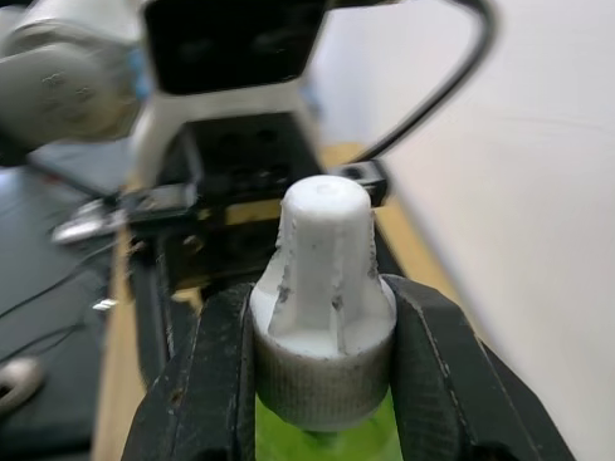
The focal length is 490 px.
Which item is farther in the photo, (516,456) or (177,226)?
(177,226)

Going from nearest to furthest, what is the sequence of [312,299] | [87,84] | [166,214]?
[312,299] → [166,214] → [87,84]

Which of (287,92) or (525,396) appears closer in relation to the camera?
(525,396)

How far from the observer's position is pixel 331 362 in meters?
0.077

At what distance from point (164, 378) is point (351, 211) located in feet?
0.122

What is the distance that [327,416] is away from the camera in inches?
3.27

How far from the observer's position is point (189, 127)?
0.479 ft

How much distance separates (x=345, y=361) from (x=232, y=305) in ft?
0.068

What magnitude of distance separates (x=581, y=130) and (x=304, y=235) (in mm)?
328

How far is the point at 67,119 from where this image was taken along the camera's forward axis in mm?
206

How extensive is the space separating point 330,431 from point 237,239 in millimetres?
70

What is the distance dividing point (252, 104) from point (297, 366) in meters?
0.094

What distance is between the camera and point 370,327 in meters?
0.082

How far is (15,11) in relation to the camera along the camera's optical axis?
7.98 inches

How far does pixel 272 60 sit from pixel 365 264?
78mm

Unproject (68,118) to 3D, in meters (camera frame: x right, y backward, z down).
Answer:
(-0.103, -0.205, -0.048)

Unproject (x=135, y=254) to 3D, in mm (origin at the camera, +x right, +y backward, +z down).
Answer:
(-54, -150, 8)

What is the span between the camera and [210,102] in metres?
0.145

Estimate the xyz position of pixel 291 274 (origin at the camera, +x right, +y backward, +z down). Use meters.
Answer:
(-0.003, -0.080, 0.007)

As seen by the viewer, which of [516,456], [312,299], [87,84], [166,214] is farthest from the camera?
[87,84]

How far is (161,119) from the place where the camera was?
147 millimetres

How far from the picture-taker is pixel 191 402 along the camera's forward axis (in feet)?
0.207
